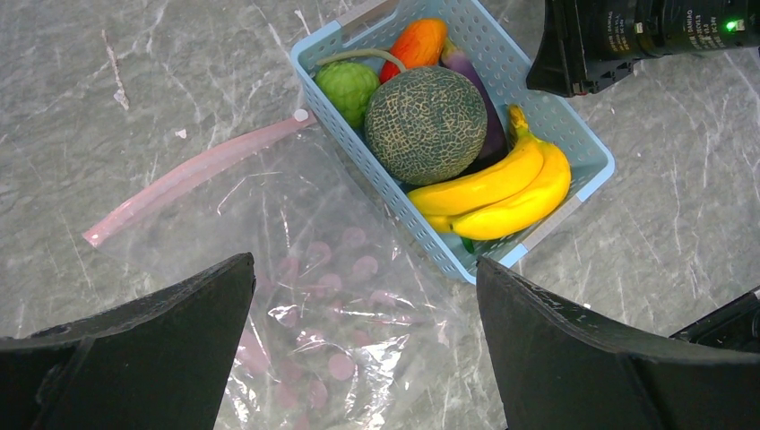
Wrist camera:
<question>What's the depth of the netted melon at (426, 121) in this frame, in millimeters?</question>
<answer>Depth: 339 mm.</answer>
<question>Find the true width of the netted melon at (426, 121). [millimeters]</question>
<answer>Somewhere near 111 mm.</answer>
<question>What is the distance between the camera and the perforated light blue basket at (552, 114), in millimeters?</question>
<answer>The camera is 423 mm from the perforated light blue basket at (552, 114).</answer>
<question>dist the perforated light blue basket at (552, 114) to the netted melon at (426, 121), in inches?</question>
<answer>Somewhere around 6.8 in.</answer>
